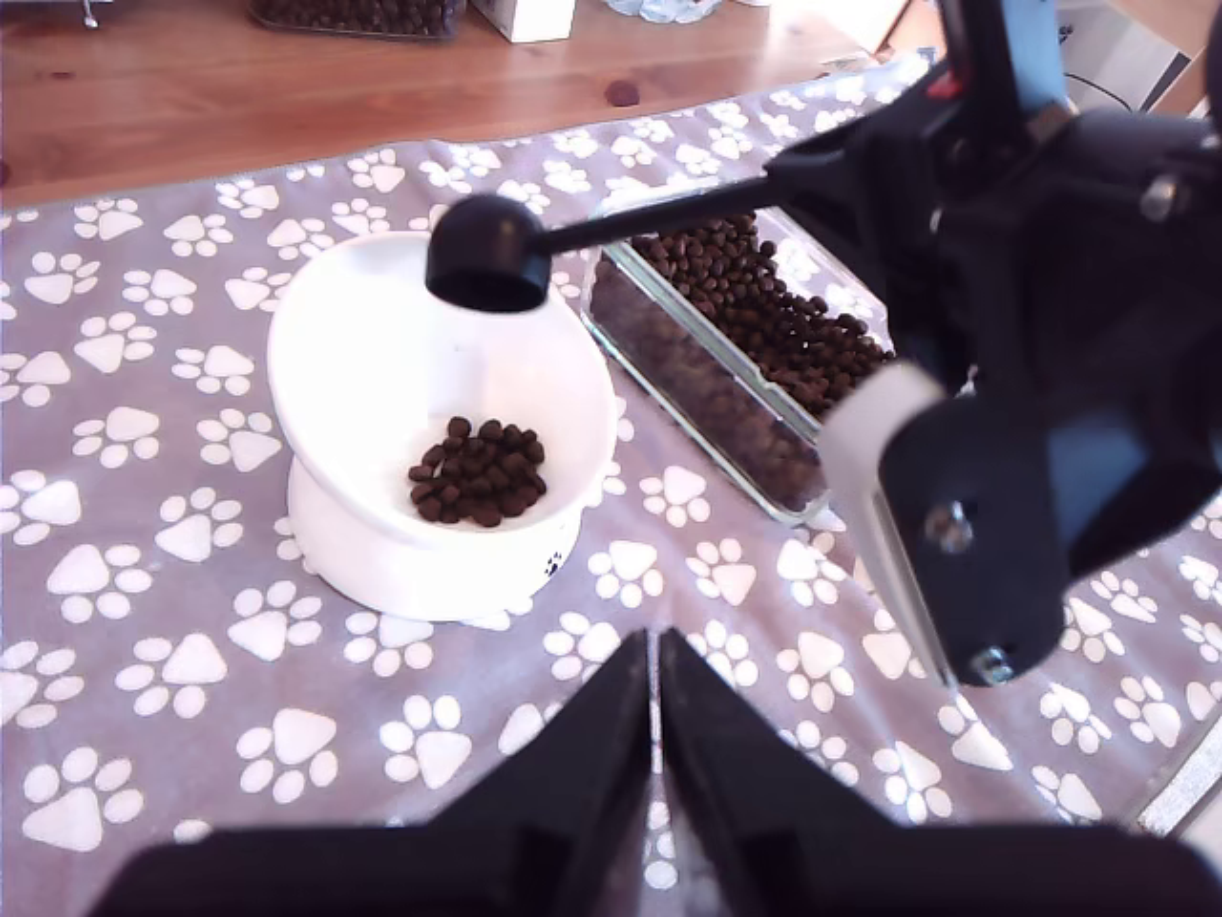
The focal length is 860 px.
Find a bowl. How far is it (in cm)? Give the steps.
Location: (365, 383)
Endpoints: (417, 231), (478, 618)
Size in pixels = √((478 - 417)² + (618 - 231)²) = 392 px
Real size ≈ 15.1 cm
Depth = focal length × real size / size in pixels = 860 × 15.1 / 392 = 33.1 cm
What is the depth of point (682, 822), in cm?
10.6
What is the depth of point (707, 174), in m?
0.590
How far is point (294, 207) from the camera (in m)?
0.463
